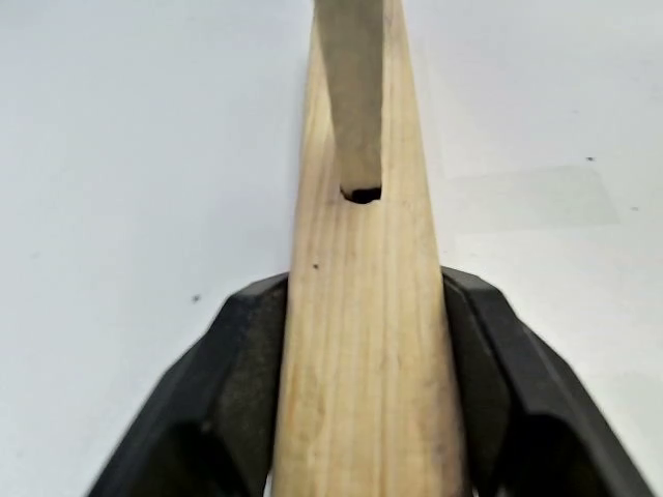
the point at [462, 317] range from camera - 7.1 cm.
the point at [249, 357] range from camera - 6.3 cm.
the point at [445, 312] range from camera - 7.9 cm.
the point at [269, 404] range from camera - 7.1 cm.
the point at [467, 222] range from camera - 11.3 cm.
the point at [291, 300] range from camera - 8.1 cm.
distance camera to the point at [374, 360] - 7.2 cm.
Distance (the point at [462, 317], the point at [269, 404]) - 4.8 cm.
